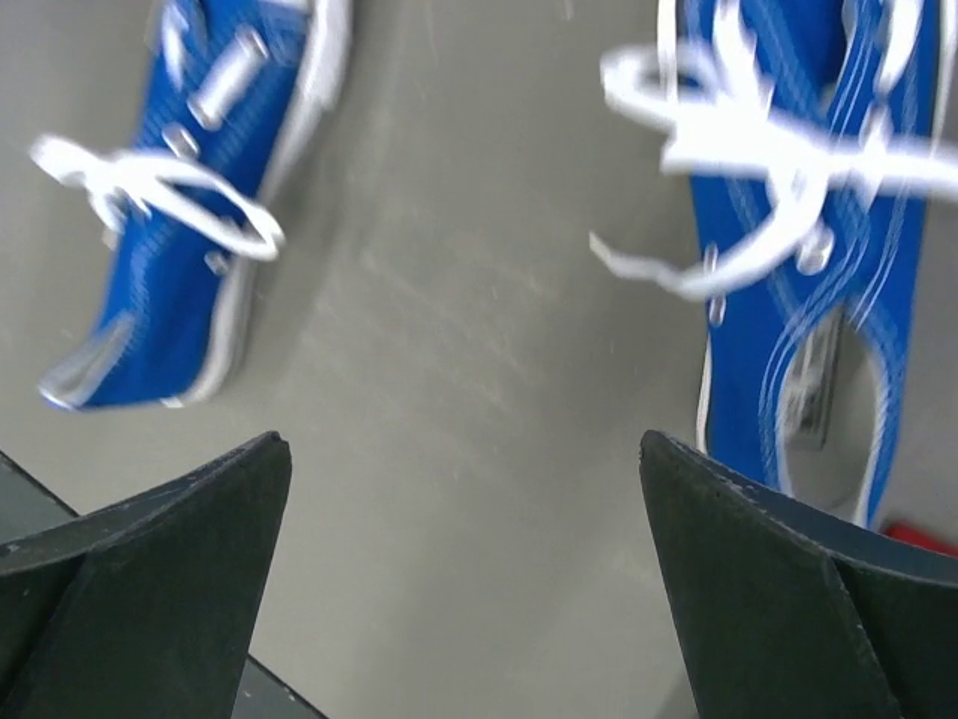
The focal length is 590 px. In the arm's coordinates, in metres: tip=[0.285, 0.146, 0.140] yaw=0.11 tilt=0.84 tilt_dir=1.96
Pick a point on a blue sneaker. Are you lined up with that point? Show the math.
Blue sneaker: at (247, 74)
Spot straight below the gripper: (546, 390)
Offset right in the image ≈ -0.117 m
Offset up in the image ≈ 0.131 m
Image right, in the arm's axes = (cos(yaw), sin(yaw)) = (cos(0.11), sin(0.11)) = (0.994, 0.110)
Image up, in the arm's axes = (-sin(yaw), cos(yaw)) = (-0.110, 0.994)
Move = offset right × image right + offset up × image up = -0.117 × (0.994, 0.110) + 0.131 × (-0.110, 0.994) = (-0.131, 0.117) m
Target = tip + move = (0.285, 0.146) + (-0.131, 0.117) = (0.154, 0.263) m
Distance to move = √((-0.131)² + 0.117²) = 0.176 m
Lined up (within 0.02 m)? 0.176 ≥ 0.02, so no
